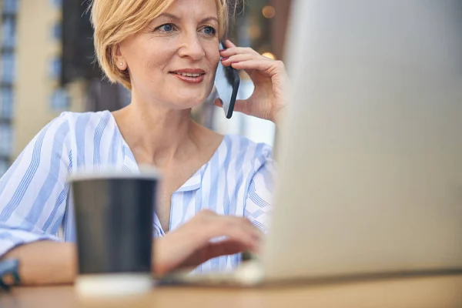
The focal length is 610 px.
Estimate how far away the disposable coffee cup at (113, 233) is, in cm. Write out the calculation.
Edges: (113, 169), (113, 297)
Real size ≈ 11.6 cm
Size in the image = 297 − 169 = 128 px
Depth = focal length × real size / size in the image = 610 × 11.6 / 128 = 55.3 cm
